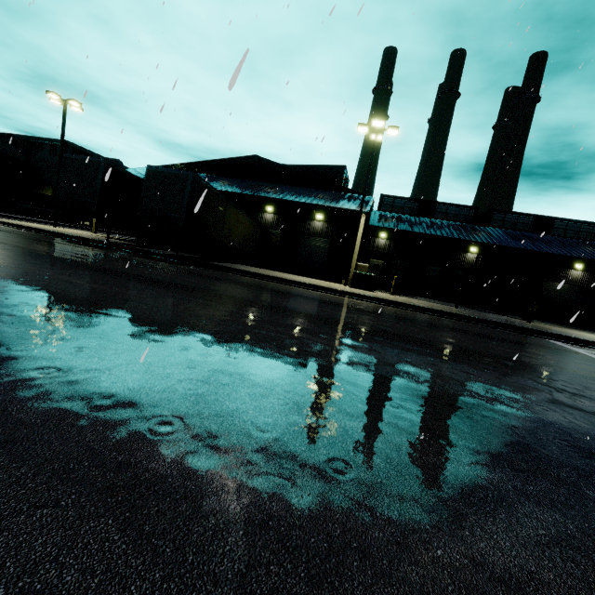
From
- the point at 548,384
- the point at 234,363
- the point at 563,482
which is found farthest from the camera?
the point at 548,384

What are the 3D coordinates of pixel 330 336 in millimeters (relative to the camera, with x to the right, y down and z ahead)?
(648, 757, 5840)

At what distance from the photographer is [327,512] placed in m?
1.65

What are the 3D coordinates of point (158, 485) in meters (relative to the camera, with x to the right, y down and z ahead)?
(-0.76, 1.02, 1.62)

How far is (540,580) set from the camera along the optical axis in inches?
58.4

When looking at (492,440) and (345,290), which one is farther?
(345,290)

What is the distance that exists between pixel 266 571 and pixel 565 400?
5359 millimetres

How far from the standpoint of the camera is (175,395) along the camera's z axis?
2568 mm

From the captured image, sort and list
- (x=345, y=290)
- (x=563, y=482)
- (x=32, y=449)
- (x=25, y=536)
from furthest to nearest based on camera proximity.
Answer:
(x=345, y=290), (x=563, y=482), (x=32, y=449), (x=25, y=536)

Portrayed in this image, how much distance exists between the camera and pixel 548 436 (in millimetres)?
3152

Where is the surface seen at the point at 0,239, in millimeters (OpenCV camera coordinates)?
(-11560, -2261, 11578)

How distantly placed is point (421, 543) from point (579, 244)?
120 ft

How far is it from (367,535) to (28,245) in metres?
14.6

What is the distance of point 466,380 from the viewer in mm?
4586

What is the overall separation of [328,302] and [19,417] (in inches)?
381

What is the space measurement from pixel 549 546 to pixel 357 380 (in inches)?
85.5

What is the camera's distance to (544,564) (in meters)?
1.58

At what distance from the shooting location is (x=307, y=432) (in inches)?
93.8

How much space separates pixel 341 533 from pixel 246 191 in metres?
25.6

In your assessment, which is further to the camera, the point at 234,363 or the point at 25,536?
the point at 234,363

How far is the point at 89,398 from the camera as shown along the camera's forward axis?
2.29 metres

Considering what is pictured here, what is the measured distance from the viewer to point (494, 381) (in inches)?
190

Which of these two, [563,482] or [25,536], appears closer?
[25,536]
